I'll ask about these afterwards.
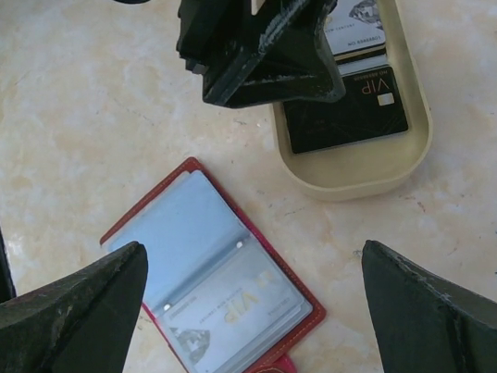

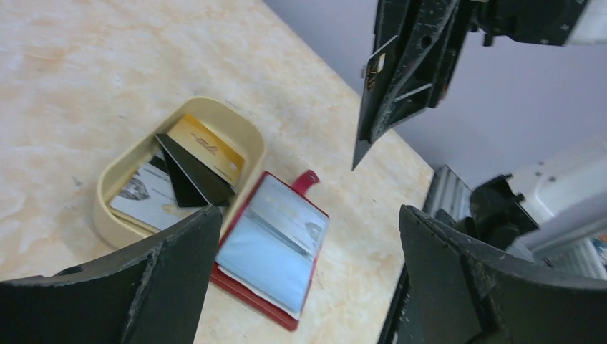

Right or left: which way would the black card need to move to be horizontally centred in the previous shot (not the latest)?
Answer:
Left
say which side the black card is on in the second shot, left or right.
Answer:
Left
